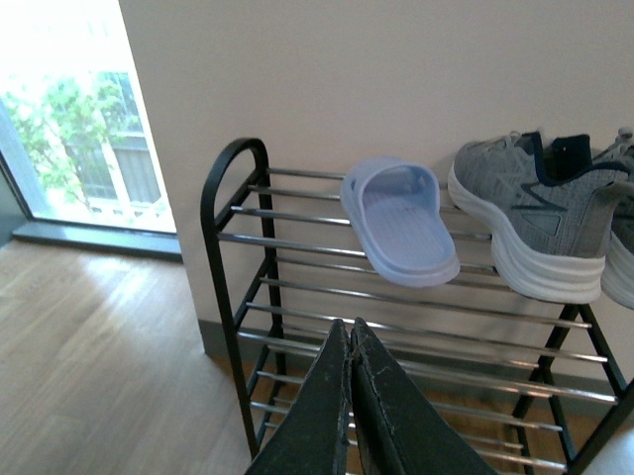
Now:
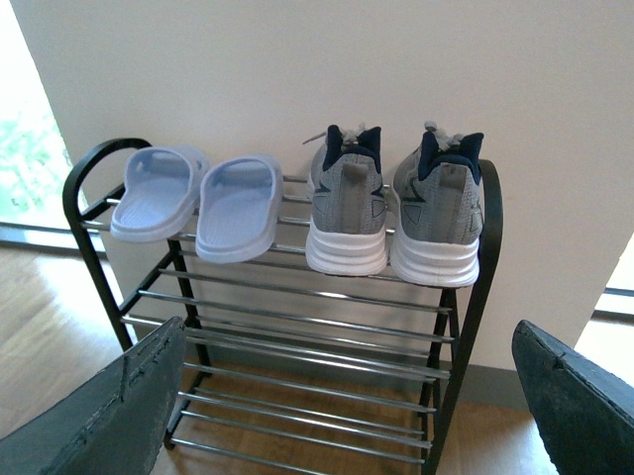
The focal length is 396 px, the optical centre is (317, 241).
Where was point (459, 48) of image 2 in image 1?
[466, 42]
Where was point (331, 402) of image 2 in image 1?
hidden
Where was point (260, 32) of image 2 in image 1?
[254, 23]
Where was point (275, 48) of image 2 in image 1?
[271, 41]
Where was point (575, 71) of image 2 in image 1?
[590, 66]
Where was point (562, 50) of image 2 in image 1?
[577, 44]
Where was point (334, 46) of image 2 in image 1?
[333, 38]
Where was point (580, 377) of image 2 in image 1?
on the gripper
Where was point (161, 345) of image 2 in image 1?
on the gripper
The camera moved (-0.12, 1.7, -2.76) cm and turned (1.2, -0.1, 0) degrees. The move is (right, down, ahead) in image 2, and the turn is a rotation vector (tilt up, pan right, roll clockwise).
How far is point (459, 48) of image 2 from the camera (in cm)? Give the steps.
Same point in image 1: (466, 42)
Lens distortion: small
Corrected for the turn = (466, 42) rotated by (-1.2, 0.1, 0) degrees = (465, 52)
Shift in x = 465 − 459 = 6 px, too small to triangulate
Depth by eye ≈ 48.2 cm
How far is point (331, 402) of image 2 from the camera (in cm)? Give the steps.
Same point in image 1: hidden, so can't triangulate
Depth by eye ≈ 86.7 cm
